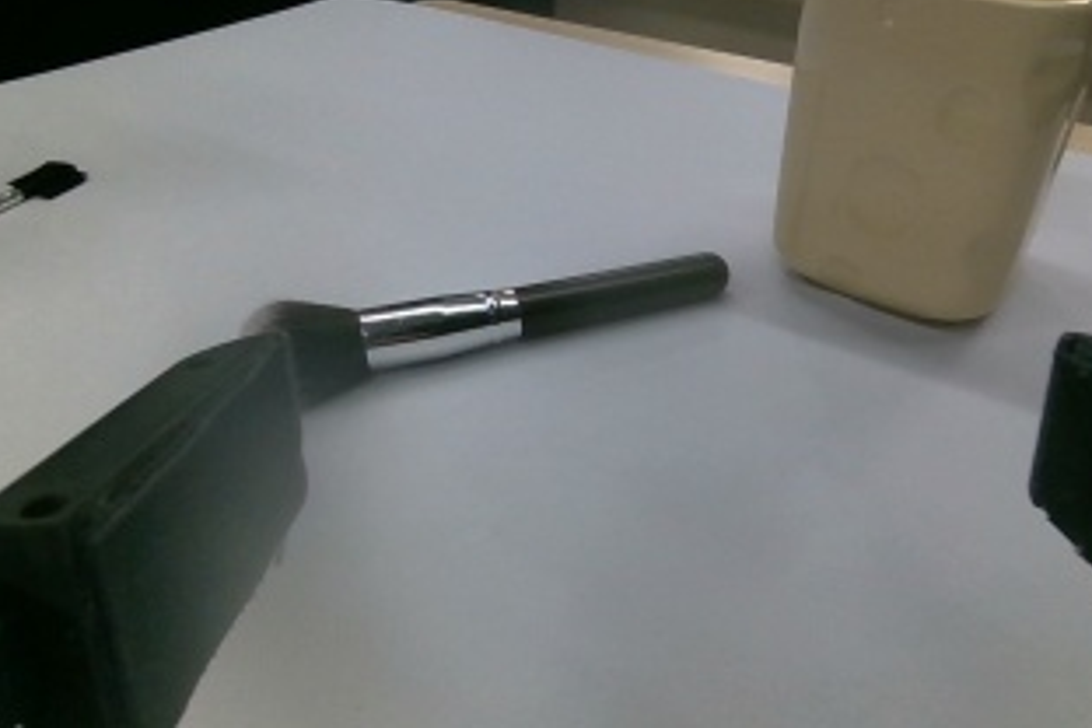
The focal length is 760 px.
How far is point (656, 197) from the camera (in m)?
0.34
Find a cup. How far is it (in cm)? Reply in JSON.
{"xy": [946, 22], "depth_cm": 20.7}
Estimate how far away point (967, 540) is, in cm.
18.9
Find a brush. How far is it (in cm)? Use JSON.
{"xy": [348, 344], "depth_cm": 23.0}
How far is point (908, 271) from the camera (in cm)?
25.0
